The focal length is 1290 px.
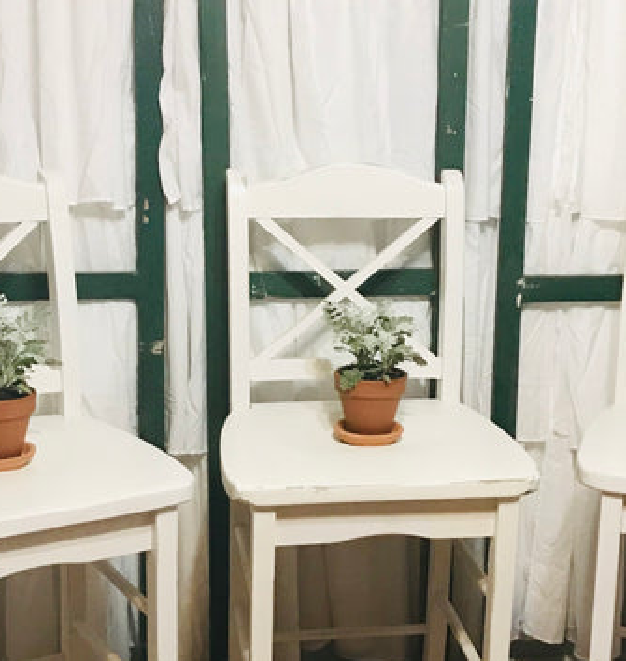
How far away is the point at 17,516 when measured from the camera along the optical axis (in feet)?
6.08

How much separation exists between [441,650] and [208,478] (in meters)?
0.58

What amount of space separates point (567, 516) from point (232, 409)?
2.45ft

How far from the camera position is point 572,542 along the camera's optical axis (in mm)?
2614

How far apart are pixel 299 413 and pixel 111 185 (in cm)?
53

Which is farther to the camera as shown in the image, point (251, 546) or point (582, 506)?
point (582, 506)

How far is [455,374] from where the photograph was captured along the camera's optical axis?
7.89ft

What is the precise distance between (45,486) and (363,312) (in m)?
0.65

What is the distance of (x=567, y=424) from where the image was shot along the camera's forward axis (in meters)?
2.57

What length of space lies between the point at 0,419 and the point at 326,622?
0.94 metres

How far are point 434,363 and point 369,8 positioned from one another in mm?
657

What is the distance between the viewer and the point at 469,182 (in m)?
2.46

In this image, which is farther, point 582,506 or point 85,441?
point 582,506

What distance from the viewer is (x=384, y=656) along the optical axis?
2.64 m

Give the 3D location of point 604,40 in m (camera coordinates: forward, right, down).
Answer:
(2.43, 0.55, -0.54)

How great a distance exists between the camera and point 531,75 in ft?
7.88

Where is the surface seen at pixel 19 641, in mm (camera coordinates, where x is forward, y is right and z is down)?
(2501, -568, 603)

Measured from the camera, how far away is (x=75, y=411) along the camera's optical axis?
2282 millimetres

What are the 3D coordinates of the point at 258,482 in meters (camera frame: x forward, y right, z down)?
(1.99, -0.08, 0.23)

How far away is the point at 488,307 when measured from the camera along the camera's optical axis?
252cm
